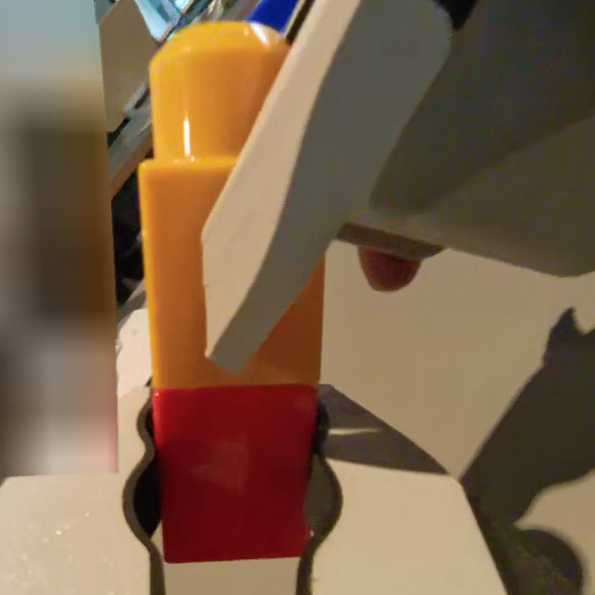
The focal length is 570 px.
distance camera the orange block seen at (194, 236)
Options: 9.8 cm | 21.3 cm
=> 9.8 cm
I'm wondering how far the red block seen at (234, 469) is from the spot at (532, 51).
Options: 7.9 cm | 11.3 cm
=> 7.9 cm
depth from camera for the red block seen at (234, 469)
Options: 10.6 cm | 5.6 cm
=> 10.6 cm
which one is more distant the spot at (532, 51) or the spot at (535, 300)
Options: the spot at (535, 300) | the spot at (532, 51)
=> the spot at (535, 300)
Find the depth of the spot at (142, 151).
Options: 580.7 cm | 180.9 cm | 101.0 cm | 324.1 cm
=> 180.9 cm
